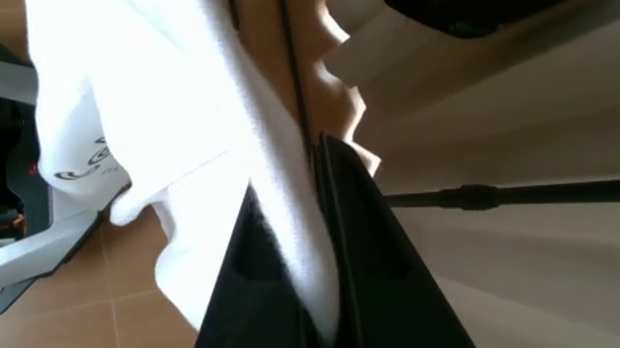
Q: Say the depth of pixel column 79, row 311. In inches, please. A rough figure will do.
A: about 40 inches
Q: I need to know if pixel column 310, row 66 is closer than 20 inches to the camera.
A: no
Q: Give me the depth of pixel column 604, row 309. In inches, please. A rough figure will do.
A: about 27 inches
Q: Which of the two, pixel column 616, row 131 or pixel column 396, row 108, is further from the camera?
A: pixel column 396, row 108
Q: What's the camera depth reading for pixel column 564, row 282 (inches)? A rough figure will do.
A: about 30 inches
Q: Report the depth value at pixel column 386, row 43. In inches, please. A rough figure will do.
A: about 45 inches
